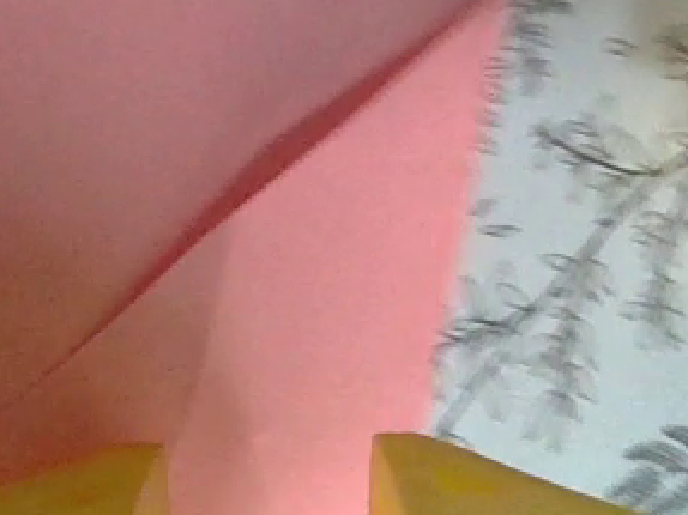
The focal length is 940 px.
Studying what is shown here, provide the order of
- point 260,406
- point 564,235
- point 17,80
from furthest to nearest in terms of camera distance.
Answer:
point 564,235 → point 260,406 → point 17,80

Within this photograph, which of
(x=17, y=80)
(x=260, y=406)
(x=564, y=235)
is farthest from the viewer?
(x=564, y=235)

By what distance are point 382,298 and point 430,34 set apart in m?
0.04

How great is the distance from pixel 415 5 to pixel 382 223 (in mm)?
30

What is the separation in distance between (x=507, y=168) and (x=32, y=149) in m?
0.07

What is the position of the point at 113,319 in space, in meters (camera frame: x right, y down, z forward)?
(-0.026, 0.007, 0.106)

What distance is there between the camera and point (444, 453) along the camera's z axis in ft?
0.29

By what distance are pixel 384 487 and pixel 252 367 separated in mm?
33

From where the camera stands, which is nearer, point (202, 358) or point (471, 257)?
point (202, 358)

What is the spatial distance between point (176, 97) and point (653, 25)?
0.09 meters

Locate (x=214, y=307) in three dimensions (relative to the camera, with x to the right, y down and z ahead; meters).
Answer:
(-0.016, 0.006, 0.113)

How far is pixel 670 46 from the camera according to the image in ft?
0.51

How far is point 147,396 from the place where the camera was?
4.30 inches

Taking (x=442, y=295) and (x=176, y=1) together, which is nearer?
(x=176, y=1)

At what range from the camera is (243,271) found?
11.4cm

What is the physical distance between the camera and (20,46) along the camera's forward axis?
0.315 ft

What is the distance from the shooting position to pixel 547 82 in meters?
0.14

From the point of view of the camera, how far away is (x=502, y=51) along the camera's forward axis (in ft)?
0.44

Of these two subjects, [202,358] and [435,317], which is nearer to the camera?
[202,358]

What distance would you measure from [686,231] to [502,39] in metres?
0.05

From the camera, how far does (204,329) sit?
0.369 ft

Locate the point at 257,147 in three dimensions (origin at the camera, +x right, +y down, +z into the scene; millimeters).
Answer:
(-11, -14, 114)

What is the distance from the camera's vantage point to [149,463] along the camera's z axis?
87 millimetres
